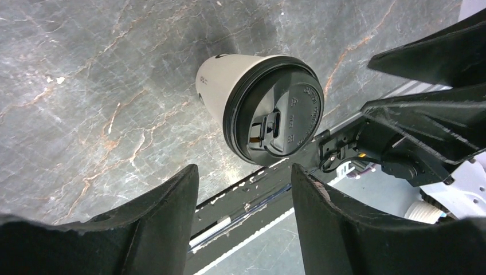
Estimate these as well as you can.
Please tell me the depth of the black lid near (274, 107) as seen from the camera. 6.9 inches, roughly.
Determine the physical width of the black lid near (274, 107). Looks like 3.4 inches.
